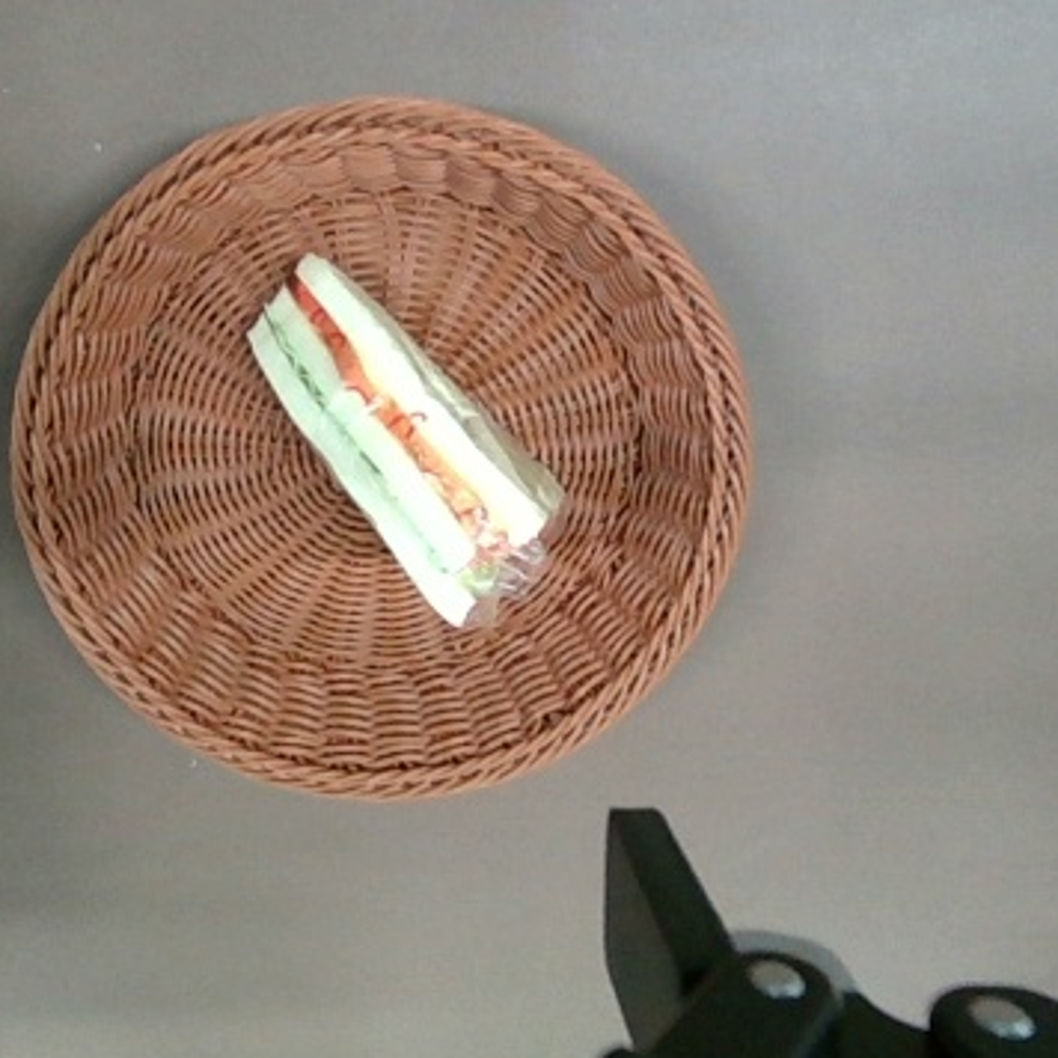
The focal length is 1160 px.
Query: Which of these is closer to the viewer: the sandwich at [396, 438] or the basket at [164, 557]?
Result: The closer one is the sandwich.
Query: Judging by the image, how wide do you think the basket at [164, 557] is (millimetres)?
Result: Around 289 millimetres across.
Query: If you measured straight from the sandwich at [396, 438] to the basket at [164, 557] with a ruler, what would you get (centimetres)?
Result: My estimate is 15.2 centimetres.
